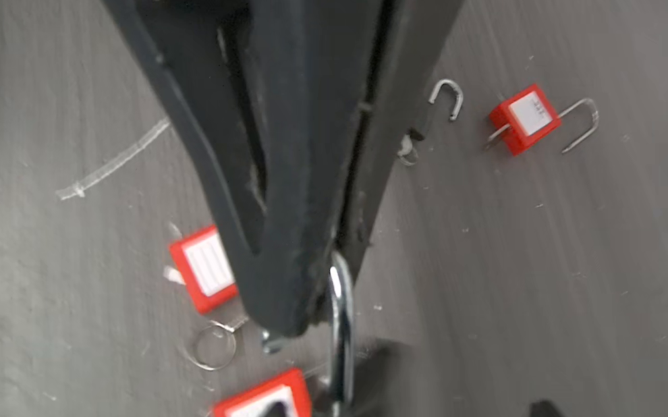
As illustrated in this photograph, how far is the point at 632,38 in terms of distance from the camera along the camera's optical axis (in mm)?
413

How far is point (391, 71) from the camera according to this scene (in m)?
0.079

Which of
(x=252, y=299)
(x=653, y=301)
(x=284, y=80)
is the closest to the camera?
(x=284, y=80)

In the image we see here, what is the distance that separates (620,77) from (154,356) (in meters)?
0.435

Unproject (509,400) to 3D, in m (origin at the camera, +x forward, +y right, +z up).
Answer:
(0.299, 0.118, -0.119)

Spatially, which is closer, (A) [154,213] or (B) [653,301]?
(A) [154,213]

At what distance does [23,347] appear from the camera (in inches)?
10.35

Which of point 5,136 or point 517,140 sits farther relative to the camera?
point 517,140

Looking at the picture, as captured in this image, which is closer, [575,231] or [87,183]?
[87,183]

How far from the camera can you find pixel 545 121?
1.100 ft

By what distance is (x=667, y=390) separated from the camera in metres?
0.325

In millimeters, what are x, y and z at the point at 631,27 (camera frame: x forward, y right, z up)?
(418, 312, 178)

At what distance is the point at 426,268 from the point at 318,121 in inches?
9.92

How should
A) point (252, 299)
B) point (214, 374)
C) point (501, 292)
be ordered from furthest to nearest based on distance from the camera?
1. point (501, 292)
2. point (214, 374)
3. point (252, 299)

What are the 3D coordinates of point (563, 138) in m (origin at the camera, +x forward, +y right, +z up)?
(0.362, 0.199, 0.056)

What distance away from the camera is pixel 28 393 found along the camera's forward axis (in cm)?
25.9

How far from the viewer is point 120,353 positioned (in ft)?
0.882

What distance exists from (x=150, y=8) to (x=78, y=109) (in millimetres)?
232

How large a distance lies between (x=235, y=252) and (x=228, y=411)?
7.06 inches

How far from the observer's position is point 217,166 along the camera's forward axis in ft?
0.316

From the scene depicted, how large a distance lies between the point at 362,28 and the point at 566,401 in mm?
322

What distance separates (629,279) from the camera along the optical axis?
1.120ft

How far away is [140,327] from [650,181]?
407 mm
